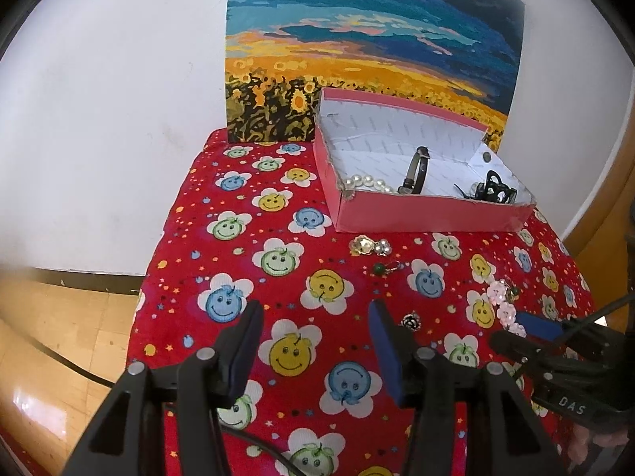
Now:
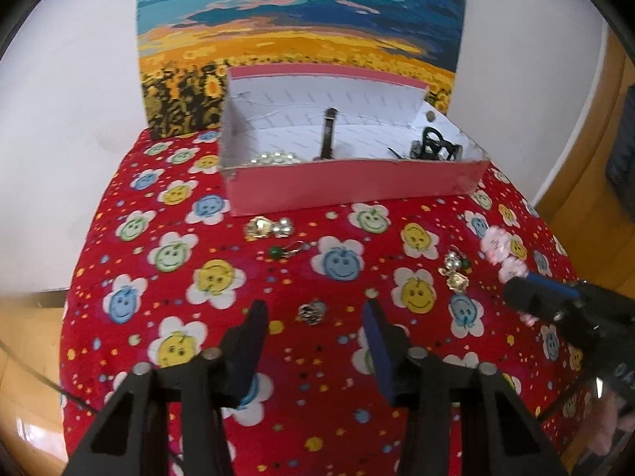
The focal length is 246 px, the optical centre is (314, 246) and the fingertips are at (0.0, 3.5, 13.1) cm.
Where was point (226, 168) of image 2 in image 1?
[347, 189]
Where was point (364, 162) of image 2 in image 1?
[450, 200]
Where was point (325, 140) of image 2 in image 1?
[419, 175]
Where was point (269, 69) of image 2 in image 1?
[358, 96]
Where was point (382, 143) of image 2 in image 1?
[449, 179]
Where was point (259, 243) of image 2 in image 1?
[363, 259]
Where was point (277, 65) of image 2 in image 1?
[366, 93]
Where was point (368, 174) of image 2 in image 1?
[450, 210]
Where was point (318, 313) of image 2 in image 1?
[414, 322]
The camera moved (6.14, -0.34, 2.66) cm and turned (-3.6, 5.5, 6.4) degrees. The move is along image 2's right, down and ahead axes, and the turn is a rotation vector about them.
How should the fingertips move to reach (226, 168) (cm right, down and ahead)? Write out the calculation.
Match in image 1: (347, 189)
Lens distortion: too large to triangulate
Depth ≈ 15.2 cm
Right of the camera ≈ -5.9 cm
Down from the camera ≈ -5.2 cm
Offset = (right, down, depth) − fingertips = (-5.9, -5.2, 15.2) − (0.0, 3.5, 13.1) = (-5.9, -8.7, 2.1) cm
Between the fingers? no
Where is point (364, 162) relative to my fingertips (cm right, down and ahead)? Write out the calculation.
Match in image 1: (450, 200)
Lens distortion: too large to triangulate
Depth ≈ 17.3 cm
Right of the camera ≈ 3.7 cm
Down from the camera ≈ -6.2 cm
Offset = (right, down, depth) − fingertips = (3.7, -6.2, 17.3) − (0.0, 3.5, 13.1) = (3.7, -9.7, 4.2) cm
Between the fingers? no
